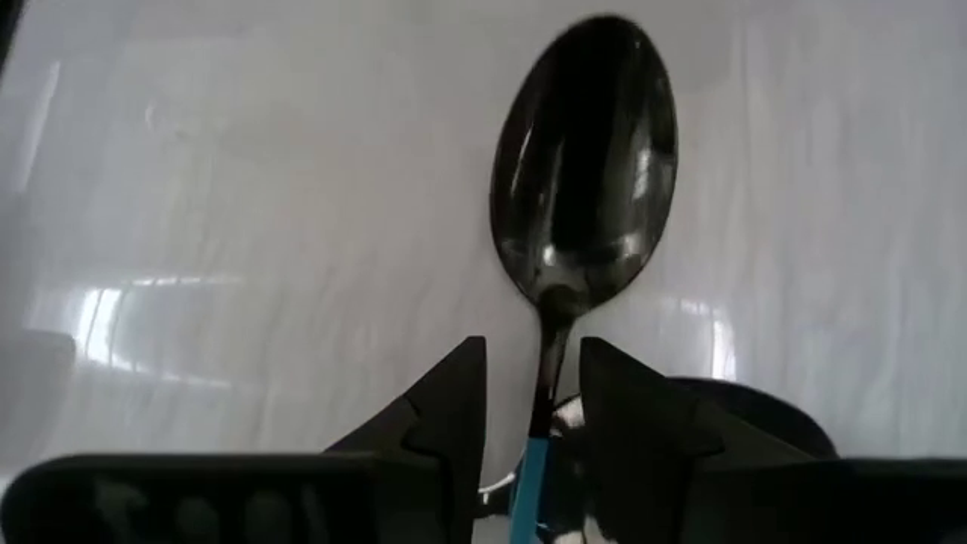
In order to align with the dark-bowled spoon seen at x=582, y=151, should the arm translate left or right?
right

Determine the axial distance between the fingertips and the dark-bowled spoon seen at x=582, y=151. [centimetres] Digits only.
2.4

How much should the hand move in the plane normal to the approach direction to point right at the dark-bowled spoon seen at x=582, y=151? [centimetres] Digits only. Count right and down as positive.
1.2, -4.2

